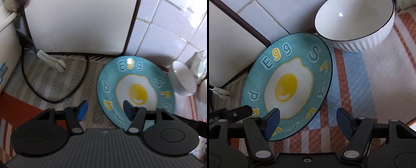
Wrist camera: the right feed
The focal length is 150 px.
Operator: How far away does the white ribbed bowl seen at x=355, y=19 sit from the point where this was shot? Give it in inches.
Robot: Roughly 9.0 in
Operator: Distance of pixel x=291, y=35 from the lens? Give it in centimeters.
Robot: Roughly 27.2 cm
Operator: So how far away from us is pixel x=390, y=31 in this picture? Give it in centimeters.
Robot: Roughly 18.8 cm
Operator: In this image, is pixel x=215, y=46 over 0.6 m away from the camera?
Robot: No
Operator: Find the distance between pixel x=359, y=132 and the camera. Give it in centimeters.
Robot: Roughly 7.7 cm
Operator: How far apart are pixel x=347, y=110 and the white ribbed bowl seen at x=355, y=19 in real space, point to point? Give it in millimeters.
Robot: Roughly 156 mm
